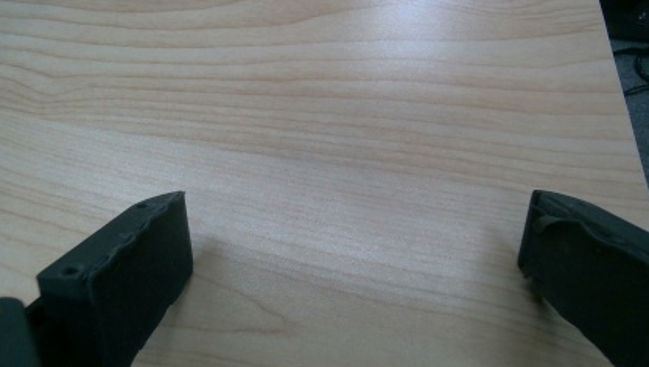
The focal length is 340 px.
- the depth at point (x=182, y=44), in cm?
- 13.9 cm
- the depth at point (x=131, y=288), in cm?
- 6.2 cm
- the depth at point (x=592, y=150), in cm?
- 11.5 cm
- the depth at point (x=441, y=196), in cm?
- 10.8 cm
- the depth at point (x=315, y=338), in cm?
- 9.0 cm
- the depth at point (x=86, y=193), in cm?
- 11.0 cm
